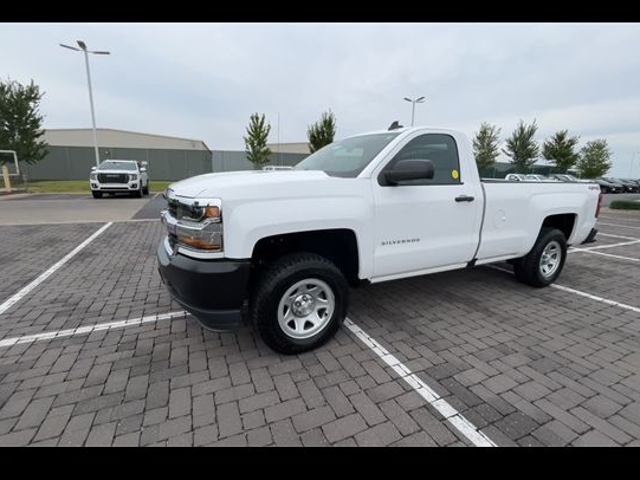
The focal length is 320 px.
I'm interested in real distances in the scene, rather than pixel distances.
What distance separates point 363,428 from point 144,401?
60.8 inches

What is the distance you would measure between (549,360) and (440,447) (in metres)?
1.62

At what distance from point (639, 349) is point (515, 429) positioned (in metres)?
2.07

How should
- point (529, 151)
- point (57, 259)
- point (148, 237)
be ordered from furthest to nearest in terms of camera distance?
point (529, 151) > point (148, 237) > point (57, 259)

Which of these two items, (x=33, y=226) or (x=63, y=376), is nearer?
(x=63, y=376)

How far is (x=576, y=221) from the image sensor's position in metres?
4.73

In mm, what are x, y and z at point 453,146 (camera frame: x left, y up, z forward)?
(-1490, 1052, 3556)

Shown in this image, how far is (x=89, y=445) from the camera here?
1.92 m

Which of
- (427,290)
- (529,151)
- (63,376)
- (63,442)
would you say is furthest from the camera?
(529,151)

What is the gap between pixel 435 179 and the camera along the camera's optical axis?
3.41 meters

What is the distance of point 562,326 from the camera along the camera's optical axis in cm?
350

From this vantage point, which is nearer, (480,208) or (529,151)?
(480,208)

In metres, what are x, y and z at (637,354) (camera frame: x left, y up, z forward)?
(-2.93, -1.06, 3.00)

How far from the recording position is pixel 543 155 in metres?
34.5

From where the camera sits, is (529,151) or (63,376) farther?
(529,151)

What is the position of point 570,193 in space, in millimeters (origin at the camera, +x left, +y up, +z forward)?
(-3562, 666, 4560)

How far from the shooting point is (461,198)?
11.2 ft

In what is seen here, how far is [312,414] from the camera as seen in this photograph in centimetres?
216

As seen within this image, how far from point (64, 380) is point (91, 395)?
0.38 m

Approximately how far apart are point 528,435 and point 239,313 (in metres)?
2.10

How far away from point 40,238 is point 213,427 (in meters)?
7.64

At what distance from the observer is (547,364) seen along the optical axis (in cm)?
280

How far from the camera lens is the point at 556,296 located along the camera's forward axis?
4.37m
